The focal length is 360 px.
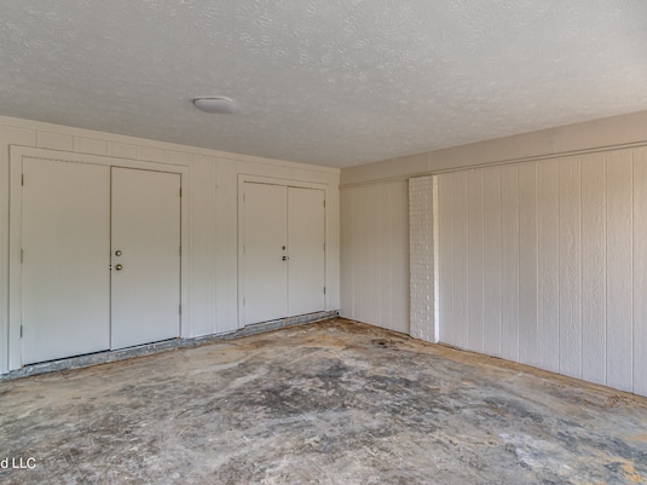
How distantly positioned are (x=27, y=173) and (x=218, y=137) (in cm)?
189

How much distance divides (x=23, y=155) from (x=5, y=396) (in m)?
2.23

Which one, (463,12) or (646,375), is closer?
(463,12)

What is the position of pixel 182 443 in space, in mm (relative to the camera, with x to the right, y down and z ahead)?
(-945, 1341, 2410)

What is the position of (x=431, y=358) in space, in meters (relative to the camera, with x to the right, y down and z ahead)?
(1.23, 1.33, 4.12)

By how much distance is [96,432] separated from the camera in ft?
8.29

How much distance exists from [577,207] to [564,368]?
64.0 inches

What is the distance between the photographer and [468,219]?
14.6 ft

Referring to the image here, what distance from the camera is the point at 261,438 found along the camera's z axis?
2.46 metres

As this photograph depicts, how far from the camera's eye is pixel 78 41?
2.06 m

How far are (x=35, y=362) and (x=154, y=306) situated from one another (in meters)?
1.20

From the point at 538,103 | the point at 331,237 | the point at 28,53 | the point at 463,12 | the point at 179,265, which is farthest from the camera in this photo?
the point at 331,237

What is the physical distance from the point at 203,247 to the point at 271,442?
116 inches

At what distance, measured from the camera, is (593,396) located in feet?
10.3

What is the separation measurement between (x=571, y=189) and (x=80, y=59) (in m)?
4.27

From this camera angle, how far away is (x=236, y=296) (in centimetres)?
509

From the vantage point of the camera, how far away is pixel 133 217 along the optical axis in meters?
4.22

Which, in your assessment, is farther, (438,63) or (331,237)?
(331,237)

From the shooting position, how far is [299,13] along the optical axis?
5.92 feet

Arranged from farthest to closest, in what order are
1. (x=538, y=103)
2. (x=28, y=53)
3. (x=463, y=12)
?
(x=538, y=103) > (x=28, y=53) > (x=463, y=12)

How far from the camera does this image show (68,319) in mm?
3800

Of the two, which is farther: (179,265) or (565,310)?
(179,265)

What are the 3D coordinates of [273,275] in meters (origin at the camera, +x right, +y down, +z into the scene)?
(-0.76, 0.50, 5.52)
